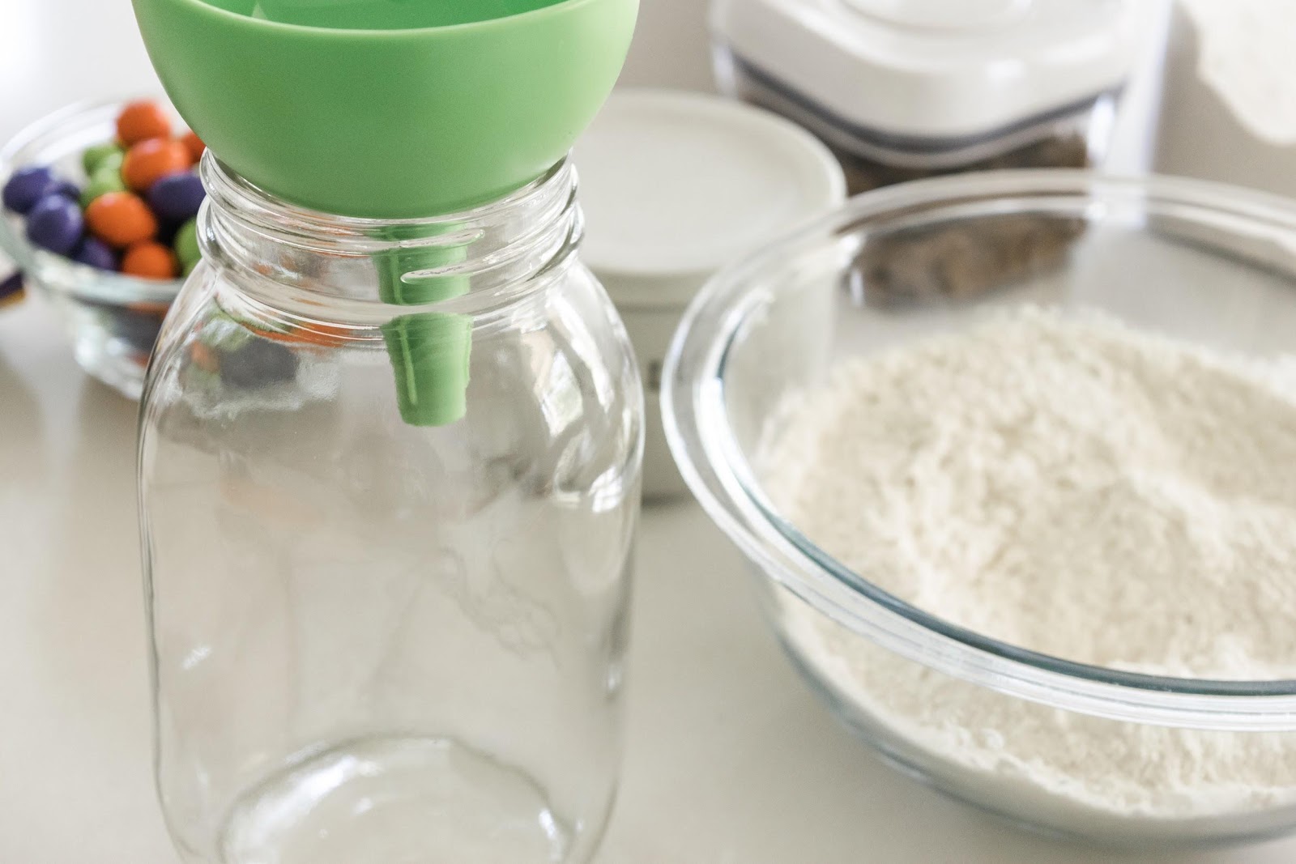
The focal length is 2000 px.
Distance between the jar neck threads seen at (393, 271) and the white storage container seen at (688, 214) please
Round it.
Approximately 9 inches

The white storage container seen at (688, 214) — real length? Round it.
Approximately 5 inches

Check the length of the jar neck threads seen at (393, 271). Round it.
Approximately 3 inches

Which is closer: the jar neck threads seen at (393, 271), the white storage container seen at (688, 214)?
The jar neck threads

